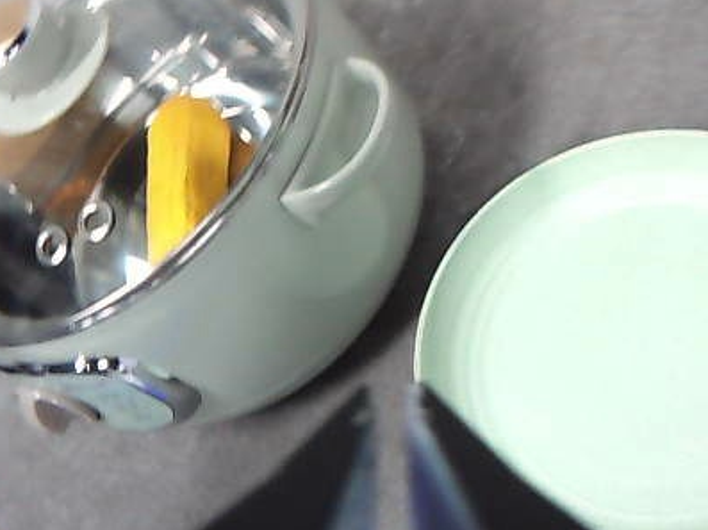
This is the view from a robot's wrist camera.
am i left of the smooth pale-green plate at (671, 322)
A) Yes
B) No
-> A)
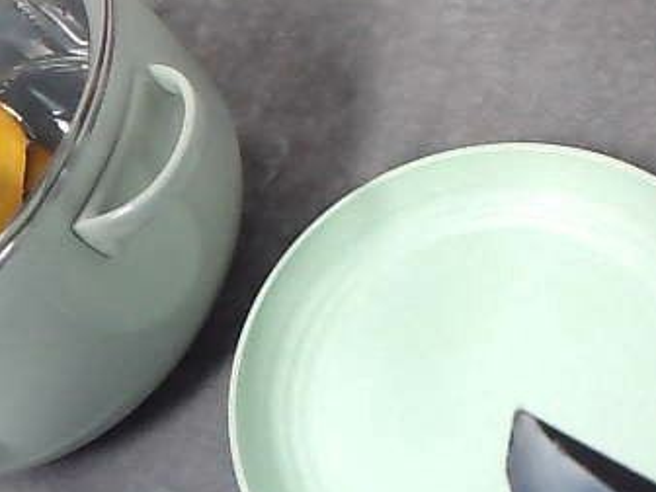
am i left of the smooth pale-green plate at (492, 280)
A) No
B) Yes
-> B)
